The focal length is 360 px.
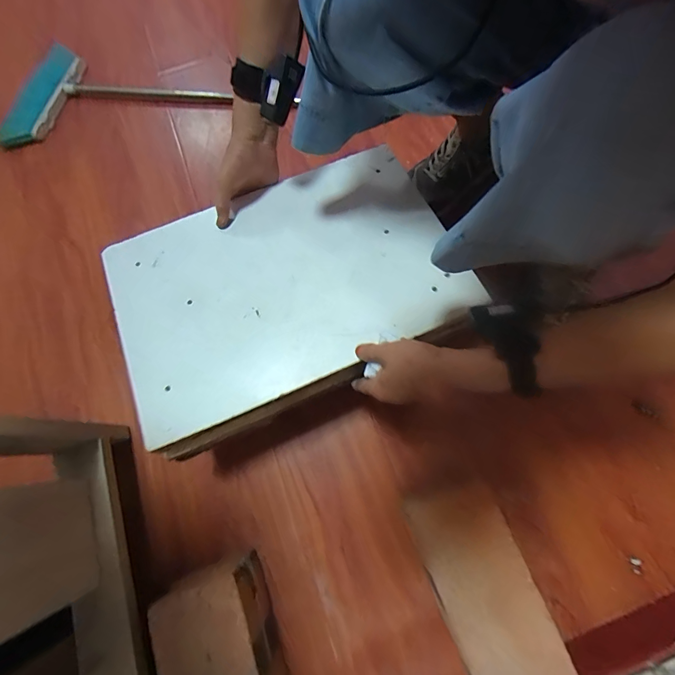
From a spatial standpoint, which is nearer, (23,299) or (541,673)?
(541,673)

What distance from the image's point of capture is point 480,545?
1.427 feet

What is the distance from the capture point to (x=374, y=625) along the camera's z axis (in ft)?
1.653

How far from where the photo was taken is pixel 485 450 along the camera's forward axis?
1.889 feet

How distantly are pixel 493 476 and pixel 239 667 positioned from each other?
1.374 ft

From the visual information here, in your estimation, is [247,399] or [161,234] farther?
[161,234]

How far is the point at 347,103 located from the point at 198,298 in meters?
0.294

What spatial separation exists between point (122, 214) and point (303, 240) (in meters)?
0.497

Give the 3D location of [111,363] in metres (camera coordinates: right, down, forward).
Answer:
(-0.402, 0.045, 0.642)

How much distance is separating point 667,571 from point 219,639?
0.607 metres

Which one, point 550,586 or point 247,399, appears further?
point 550,586

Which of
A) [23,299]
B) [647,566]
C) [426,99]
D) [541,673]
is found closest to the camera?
[426,99]

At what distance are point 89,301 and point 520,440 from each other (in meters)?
0.828

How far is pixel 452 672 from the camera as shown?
47.7cm

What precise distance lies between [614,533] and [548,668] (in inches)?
8.78

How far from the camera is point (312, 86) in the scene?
0.354 m

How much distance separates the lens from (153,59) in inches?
32.54

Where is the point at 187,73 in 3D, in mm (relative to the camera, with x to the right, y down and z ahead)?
(-349, -611, 836)

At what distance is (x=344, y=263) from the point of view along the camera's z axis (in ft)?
1.587

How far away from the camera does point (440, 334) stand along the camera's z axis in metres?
0.473

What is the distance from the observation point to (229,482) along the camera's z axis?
575mm

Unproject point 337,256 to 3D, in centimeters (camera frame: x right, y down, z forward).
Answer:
(0.0, -11.0, 48.7)

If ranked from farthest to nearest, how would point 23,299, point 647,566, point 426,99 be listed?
point 23,299 → point 647,566 → point 426,99
